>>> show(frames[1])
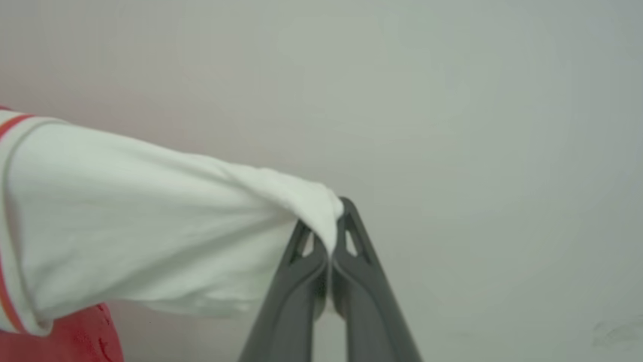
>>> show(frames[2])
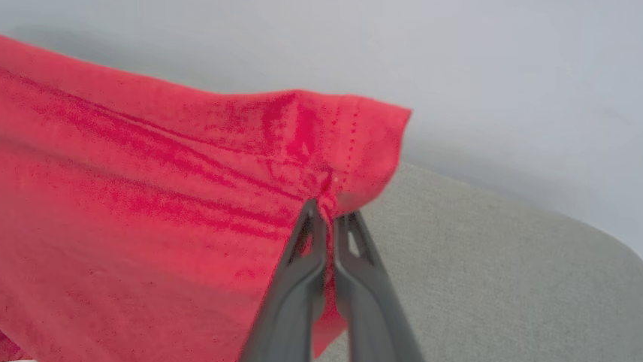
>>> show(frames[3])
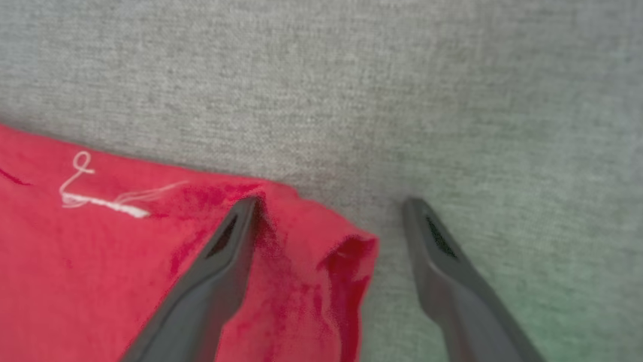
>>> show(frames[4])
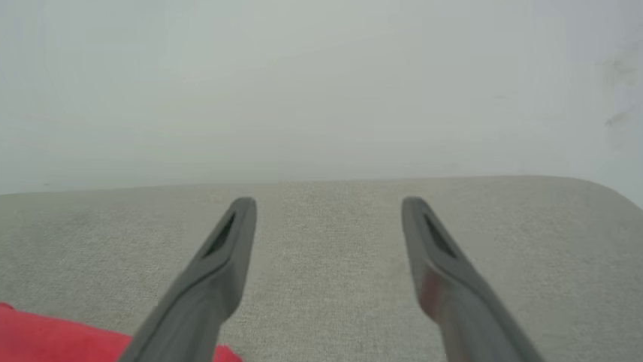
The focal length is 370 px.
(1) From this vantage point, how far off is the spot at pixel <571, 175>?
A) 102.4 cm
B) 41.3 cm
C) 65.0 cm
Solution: C) 65.0 cm
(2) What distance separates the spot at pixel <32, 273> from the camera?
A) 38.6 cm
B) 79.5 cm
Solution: A) 38.6 cm
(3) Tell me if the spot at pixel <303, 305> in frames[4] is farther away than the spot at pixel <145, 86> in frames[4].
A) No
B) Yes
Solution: A) No
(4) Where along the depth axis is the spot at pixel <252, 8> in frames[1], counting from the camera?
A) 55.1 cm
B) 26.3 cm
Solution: B) 26.3 cm
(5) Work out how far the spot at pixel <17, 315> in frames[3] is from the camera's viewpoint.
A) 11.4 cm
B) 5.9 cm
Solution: A) 11.4 cm
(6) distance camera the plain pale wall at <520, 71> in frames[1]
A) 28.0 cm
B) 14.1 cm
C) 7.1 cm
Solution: A) 28.0 cm
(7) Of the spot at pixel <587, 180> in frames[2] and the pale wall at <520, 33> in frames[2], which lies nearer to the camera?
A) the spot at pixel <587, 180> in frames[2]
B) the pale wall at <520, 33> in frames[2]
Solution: B) the pale wall at <520, 33> in frames[2]
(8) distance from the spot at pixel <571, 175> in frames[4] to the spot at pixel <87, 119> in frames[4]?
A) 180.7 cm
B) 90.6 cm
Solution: B) 90.6 cm
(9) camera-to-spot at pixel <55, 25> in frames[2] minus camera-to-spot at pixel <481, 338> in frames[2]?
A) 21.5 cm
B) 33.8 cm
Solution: B) 33.8 cm
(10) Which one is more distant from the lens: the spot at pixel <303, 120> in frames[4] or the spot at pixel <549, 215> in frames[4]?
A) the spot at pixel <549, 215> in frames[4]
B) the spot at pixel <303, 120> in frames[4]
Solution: B) the spot at pixel <303, 120> in frames[4]
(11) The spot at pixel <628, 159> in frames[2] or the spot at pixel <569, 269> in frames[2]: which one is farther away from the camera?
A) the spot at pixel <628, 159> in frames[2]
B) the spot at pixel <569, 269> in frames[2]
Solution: A) the spot at pixel <628, 159> in frames[2]
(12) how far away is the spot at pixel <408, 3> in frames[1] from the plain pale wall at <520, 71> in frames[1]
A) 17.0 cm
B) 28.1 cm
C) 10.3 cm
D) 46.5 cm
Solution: C) 10.3 cm
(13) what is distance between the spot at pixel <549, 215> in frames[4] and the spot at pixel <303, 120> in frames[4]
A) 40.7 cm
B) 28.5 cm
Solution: A) 40.7 cm
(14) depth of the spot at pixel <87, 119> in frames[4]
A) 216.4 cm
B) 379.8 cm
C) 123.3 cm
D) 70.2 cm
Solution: D) 70.2 cm
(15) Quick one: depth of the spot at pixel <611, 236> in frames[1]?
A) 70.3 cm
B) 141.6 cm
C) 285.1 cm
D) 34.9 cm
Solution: D) 34.9 cm
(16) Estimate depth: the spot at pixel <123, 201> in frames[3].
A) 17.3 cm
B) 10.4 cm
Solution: B) 10.4 cm
